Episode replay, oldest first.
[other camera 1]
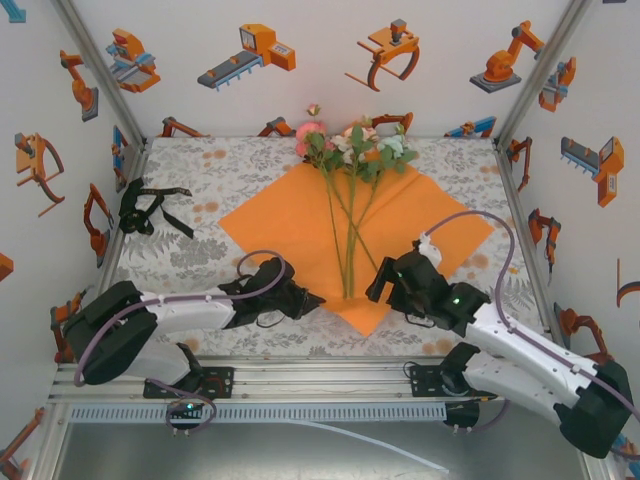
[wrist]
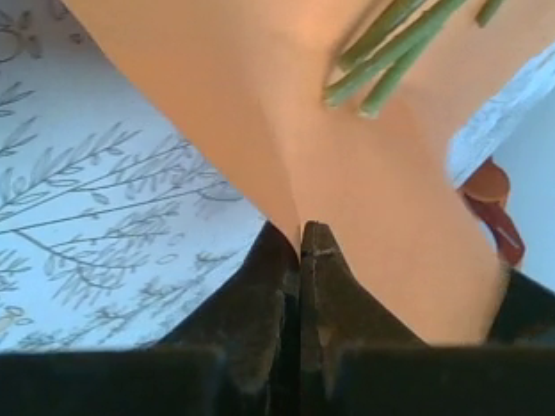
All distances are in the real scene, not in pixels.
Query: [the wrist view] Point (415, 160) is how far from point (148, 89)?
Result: around 15.3cm
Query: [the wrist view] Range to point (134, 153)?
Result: around 16.6cm
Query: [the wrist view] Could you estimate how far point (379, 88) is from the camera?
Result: around 21.5cm
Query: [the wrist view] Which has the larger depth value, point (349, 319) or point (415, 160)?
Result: point (415, 160)
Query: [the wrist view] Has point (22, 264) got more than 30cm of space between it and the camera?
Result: no
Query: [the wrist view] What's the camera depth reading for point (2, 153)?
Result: around 13.0cm
